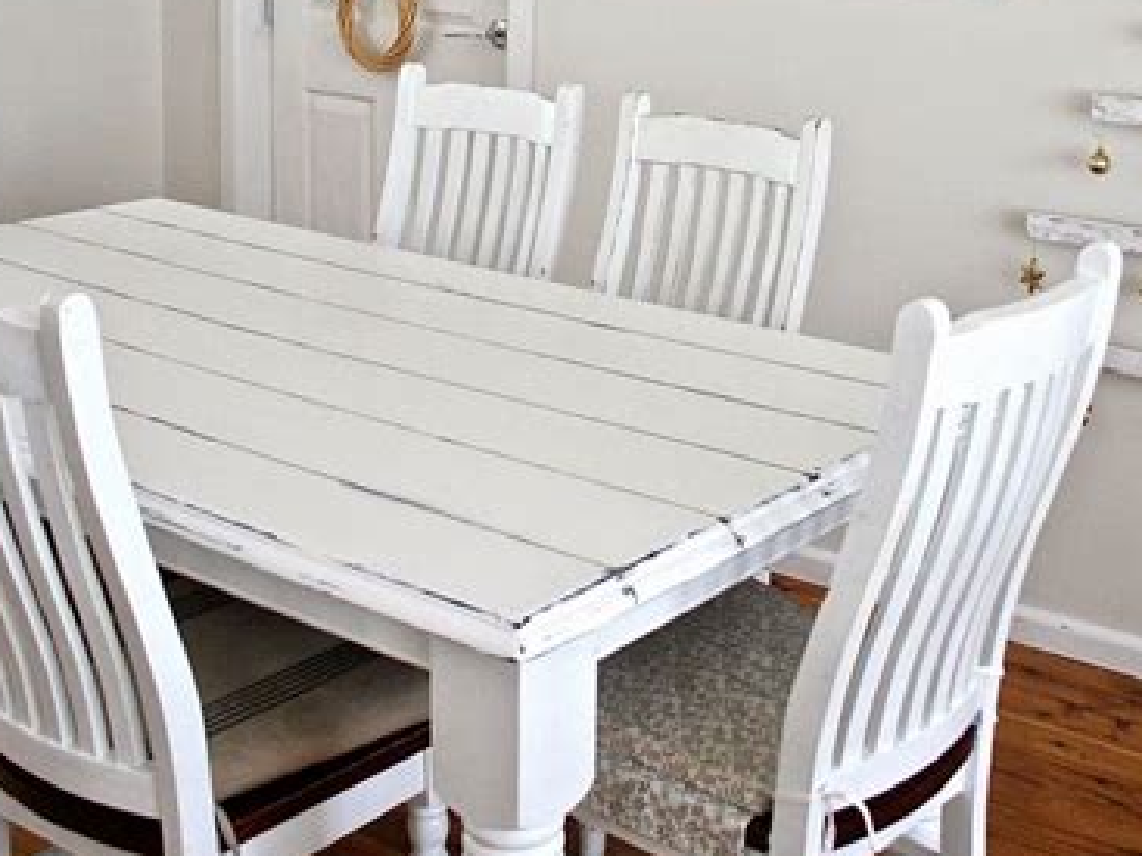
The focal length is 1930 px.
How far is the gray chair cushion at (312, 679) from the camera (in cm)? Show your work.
Edges: (195, 682), (427, 684)
Physical size ≈ 25.7 cm
Apparent size = √((427 − 195)² + (684 − 682)²) = 232 px
Distance from the camera = focal length × physical size / apparent size = 1930 × 25.7 / 232 = 213.8 cm
